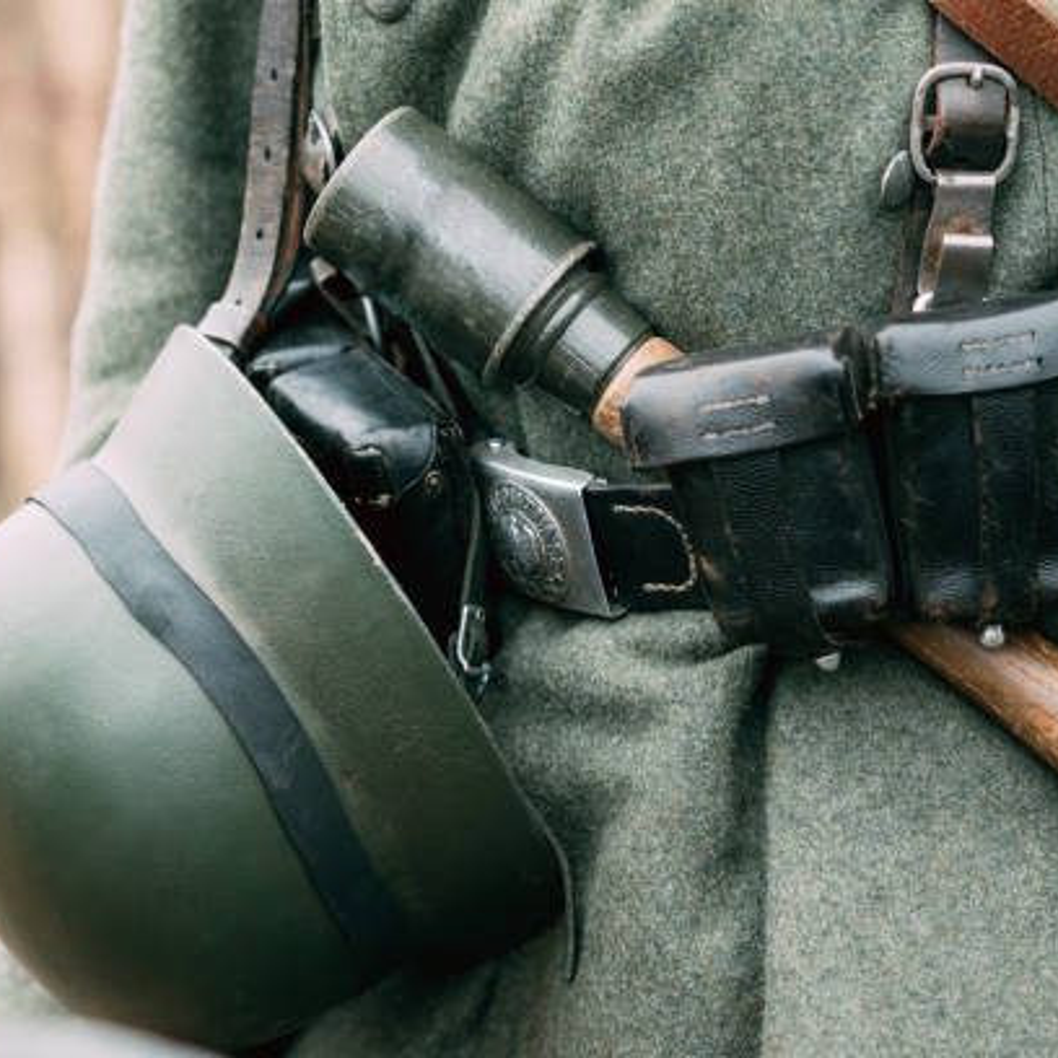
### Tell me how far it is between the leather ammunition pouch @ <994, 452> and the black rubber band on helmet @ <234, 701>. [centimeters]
It's about 22.0 cm.

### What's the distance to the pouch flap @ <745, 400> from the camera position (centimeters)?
57.2 cm or so.

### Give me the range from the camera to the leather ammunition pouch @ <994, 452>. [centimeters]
It's roughly 57.1 cm from the lens.

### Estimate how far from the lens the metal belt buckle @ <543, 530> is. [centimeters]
The metal belt buckle @ <543, 530> sits about 65.0 cm away.

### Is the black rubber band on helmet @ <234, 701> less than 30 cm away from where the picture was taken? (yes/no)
No

